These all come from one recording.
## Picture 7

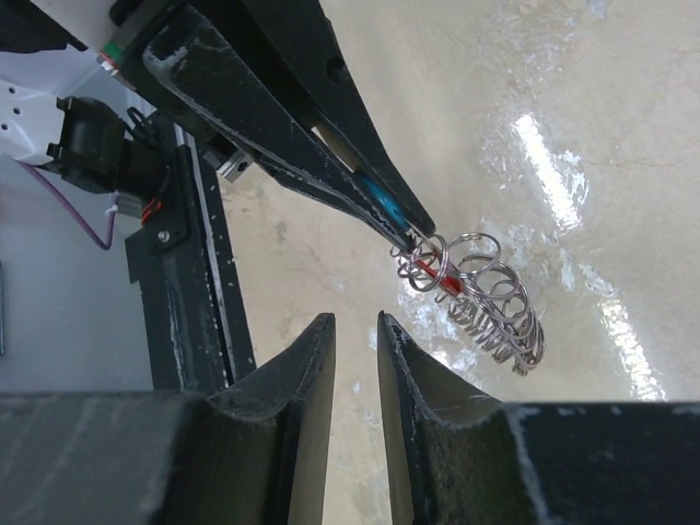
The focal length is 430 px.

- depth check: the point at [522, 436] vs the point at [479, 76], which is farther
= point at [479, 76]
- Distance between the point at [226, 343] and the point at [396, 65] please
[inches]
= 13.6
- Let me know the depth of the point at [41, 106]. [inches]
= 15.9
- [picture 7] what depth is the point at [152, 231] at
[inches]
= 21.4
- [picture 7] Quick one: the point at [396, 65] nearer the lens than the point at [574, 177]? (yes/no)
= no
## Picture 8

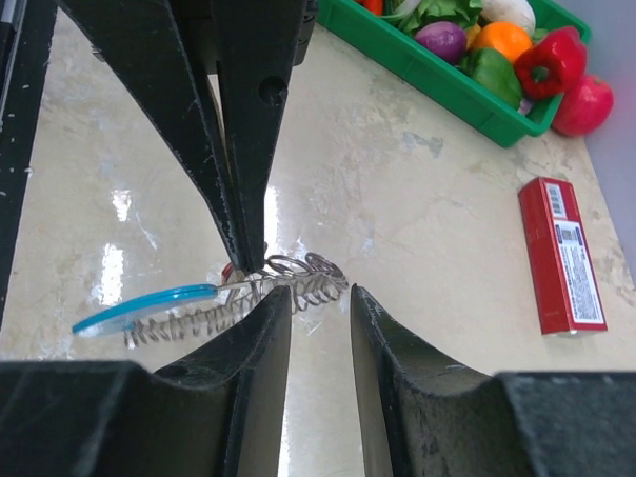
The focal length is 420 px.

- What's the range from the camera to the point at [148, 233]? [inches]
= 16.3
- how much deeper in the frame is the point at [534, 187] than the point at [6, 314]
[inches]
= 5.5
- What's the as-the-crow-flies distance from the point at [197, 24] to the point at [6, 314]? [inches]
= 14.9
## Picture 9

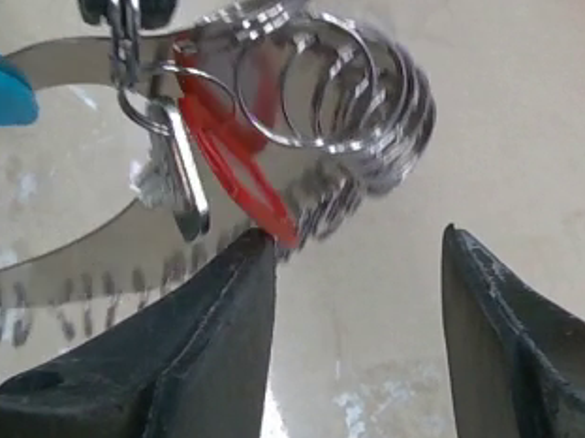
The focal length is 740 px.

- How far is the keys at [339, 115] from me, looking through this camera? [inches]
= 5.2
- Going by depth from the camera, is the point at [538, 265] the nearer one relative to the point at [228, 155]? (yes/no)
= no
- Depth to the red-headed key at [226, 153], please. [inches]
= 5.1
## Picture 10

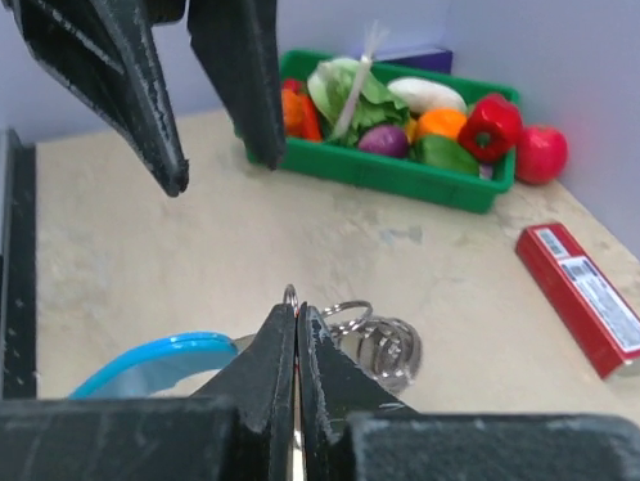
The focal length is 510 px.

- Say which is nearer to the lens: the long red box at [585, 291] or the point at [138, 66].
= point at [138, 66]
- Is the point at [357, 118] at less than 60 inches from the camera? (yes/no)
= yes
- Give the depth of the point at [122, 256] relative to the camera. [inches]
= 23.8
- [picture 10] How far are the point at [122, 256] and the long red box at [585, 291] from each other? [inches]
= 20.7
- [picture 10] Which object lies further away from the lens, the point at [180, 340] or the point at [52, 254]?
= point at [52, 254]
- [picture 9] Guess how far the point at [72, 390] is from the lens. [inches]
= 2.9
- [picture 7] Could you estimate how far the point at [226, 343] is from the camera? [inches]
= 18.8
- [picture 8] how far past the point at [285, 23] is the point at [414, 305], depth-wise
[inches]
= 13.7
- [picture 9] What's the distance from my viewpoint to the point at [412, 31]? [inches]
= 22.3
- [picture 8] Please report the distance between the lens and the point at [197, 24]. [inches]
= 3.9
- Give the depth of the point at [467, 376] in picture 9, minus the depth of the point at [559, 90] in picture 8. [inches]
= -15.2
